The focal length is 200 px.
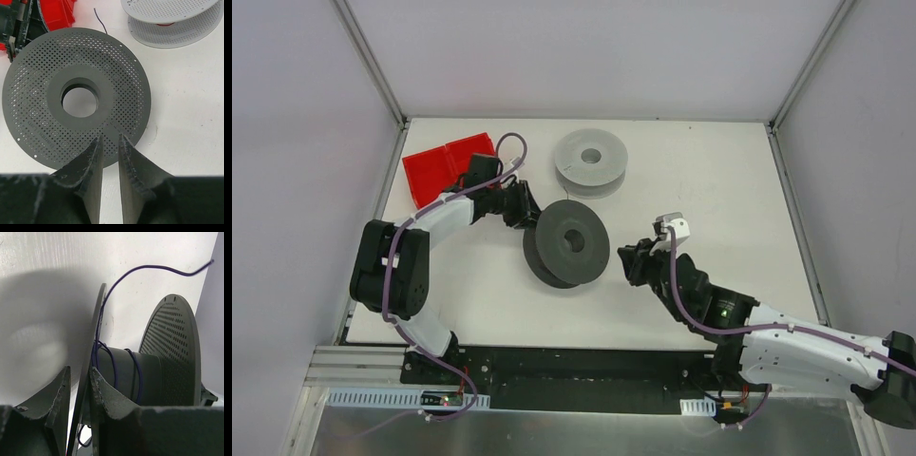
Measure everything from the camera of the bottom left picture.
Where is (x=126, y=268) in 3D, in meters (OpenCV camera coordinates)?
(0.019, -0.108, 0.297)

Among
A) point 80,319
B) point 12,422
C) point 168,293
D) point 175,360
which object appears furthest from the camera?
point 168,293

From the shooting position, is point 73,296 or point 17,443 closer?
point 17,443

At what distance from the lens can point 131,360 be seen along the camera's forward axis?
0.21 m

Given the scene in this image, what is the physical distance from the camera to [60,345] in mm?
238

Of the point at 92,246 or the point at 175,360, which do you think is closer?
the point at 175,360

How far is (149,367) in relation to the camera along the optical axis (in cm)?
21.1

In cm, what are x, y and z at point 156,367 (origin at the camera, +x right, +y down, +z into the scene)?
(4.4, 2.4, 21.4)

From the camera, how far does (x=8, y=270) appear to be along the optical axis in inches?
6.14

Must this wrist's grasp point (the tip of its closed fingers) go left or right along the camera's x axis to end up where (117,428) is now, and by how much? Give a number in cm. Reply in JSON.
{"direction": "right", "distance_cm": 2.4}

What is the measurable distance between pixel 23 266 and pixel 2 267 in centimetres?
1.9

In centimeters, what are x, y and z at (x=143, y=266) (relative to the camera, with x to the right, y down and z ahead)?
(5.0, -12.5, 33.6)

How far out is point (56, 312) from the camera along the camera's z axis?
0.21m

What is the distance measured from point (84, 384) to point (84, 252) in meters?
0.16

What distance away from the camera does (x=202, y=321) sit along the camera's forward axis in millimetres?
807

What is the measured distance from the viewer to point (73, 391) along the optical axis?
29.1 cm

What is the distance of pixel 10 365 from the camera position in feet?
0.62

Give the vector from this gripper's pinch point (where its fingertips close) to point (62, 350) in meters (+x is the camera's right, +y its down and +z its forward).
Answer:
(-0.038, -0.013, 0.097)

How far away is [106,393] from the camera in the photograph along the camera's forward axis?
0.302 feet

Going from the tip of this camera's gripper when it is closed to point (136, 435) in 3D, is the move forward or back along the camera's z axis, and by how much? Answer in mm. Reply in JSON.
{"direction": "back", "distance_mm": 113}

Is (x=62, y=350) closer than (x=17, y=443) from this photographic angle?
No

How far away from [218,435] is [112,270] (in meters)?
0.27

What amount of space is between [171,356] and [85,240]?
0.15 metres

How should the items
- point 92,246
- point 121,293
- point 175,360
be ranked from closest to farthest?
point 175,360, point 92,246, point 121,293

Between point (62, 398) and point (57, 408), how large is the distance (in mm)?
14

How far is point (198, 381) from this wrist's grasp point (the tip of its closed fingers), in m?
0.08
